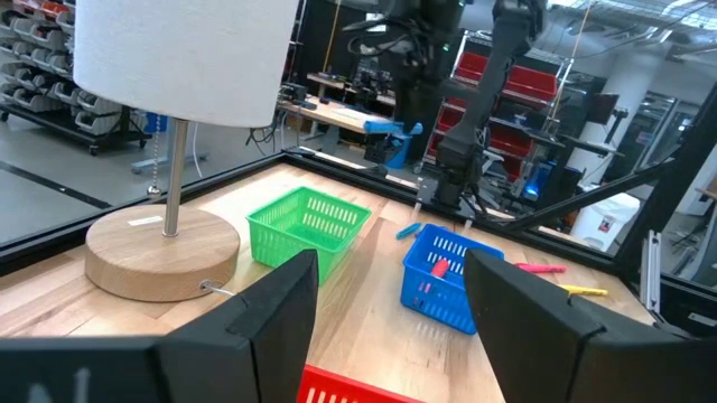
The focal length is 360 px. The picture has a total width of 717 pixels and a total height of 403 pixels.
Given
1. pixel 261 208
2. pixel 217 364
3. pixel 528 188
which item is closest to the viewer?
pixel 217 364

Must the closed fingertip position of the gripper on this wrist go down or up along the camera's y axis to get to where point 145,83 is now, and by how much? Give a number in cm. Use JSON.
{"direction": "up", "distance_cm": 10.9}

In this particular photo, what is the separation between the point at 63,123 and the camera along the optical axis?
277.6 cm

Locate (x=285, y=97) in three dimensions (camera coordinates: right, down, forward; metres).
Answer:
(-0.463, -0.652, 2.196)

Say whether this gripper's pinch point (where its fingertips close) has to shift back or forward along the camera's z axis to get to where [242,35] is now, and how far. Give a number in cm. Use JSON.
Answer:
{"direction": "forward", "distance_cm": 16.2}

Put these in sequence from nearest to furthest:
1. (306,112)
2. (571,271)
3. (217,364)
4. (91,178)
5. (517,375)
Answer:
1. (217,364)
2. (517,375)
3. (571,271)
4. (306,112)
5. (91,178)

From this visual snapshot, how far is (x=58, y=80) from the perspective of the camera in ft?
9.18

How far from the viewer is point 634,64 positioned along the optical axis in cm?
385.0

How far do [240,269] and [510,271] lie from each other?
0.37 meters

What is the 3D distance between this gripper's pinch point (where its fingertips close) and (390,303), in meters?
0.33

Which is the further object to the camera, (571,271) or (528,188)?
(528,188)

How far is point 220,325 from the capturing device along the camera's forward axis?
0.06 metres

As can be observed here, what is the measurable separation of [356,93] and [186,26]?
4.55 meters

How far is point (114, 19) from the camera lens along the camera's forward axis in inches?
9.86

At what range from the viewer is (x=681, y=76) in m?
3.70

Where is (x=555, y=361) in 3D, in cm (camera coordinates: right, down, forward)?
(3.5, 2.8, 6.6)

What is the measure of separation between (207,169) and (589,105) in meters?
3.68

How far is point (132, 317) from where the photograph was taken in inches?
12.05

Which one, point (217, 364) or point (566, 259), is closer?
point (217, 364)

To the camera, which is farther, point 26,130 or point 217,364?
point 26,130

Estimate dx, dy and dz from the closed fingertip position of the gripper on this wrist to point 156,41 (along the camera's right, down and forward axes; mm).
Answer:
(-156, -135, 146)

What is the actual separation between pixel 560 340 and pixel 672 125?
4545mm

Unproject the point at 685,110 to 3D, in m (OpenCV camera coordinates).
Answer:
(3.078, -0.907, 3.413)

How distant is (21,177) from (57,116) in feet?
2.85

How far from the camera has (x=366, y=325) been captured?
37.6cm

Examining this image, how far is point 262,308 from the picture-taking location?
68 millimetres

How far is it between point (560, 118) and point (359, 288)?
423.3cm
